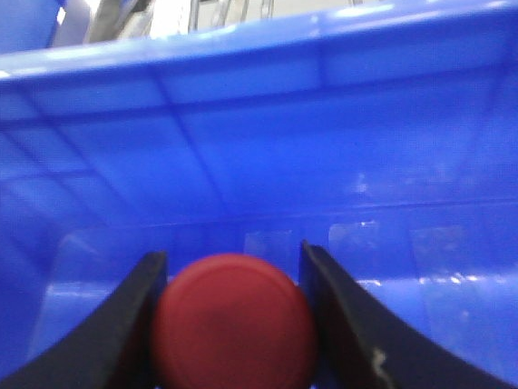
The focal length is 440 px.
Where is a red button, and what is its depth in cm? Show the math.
Location: (234, 323)
Opposite edges: (153, 321), (313, 321)
Span in the image = 313 - 153 = 160 px
Physical span ≈ 3.3 cm
Distance from the camera = focal length · physical span / span in the image = 440 · 3.3 / 160 = 9.1 cm
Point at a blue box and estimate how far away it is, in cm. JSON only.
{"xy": [353, 130], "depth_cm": 20.9}
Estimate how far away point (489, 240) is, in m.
0.26
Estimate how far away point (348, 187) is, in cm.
25.4
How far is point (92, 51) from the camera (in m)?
0.20
